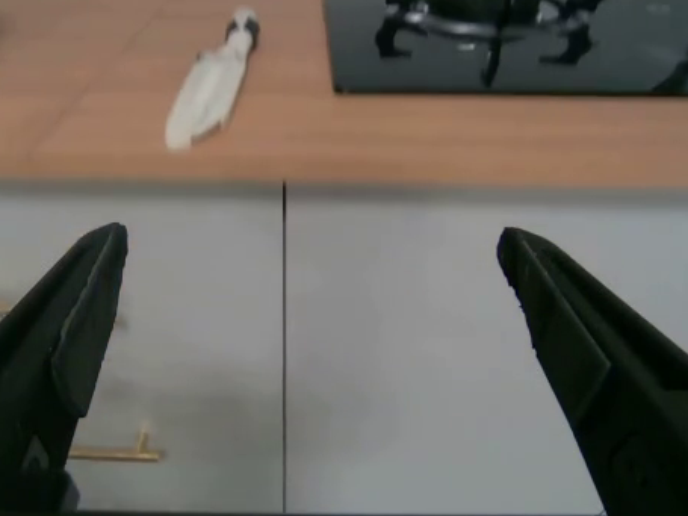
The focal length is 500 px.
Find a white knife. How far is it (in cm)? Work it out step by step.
Location: (200, 114)
Endpoints: (190, 70), (236, 90)
Apparent span = √((236 − 190)² + (90 − 70)²) = 50 px
Physical span ≈ 3.4 cm
Depth = focal length × physical span ÷ apparent span = 500 × 3.4 ÷ 50 = 34.0 cm
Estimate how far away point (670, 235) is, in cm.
39.1
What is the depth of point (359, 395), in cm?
55.7
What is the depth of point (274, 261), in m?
0.413
